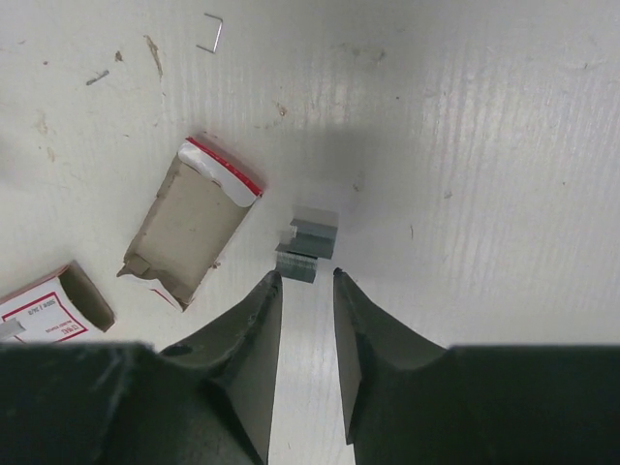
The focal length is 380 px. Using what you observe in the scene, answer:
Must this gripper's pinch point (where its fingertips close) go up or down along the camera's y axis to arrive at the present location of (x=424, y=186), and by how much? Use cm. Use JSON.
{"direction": "up", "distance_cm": 3.7}

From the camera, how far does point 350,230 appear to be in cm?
16.4

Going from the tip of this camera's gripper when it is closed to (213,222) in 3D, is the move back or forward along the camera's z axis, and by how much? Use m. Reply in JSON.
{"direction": "forward", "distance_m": 0.025}

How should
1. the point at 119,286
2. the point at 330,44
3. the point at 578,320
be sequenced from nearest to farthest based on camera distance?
the point at 330,44
the point at 578,320
the point at 119,286

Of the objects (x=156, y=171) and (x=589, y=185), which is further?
(x=156, y=171)

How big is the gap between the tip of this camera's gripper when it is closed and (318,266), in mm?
25

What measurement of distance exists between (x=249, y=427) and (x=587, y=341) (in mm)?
162

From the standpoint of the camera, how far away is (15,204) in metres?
0.190

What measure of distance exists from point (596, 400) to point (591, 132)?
0.456 ft

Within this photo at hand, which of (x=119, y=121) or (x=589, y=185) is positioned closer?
(x=589, y=185)

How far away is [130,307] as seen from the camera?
20.1 centimetres

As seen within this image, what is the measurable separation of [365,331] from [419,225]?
0.082m

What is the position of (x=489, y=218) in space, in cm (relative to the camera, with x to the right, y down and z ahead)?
(7.2, -0.7, 15.2)

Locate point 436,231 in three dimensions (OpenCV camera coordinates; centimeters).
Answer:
(5.2, -0.2, 15.8)

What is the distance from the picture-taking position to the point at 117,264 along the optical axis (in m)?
0.193

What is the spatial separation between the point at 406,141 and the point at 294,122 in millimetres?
45

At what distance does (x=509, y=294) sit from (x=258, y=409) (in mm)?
125

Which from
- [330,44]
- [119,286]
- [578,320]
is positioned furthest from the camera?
[119,286]

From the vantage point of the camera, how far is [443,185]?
151 mm

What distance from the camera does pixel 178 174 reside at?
0.554 feet

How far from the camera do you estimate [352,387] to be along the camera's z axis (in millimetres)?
85

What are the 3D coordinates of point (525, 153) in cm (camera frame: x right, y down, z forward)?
(8.1, -3.1, 14.1)

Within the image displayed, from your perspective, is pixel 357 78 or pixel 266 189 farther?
pixel 266 189

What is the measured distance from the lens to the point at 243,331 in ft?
0.284

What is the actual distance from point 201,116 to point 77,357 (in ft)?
0.461

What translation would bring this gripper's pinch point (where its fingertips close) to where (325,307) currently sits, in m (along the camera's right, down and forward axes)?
(0.008, 0.017, 0.031)

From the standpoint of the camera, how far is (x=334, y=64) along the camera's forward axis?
14.2 cm
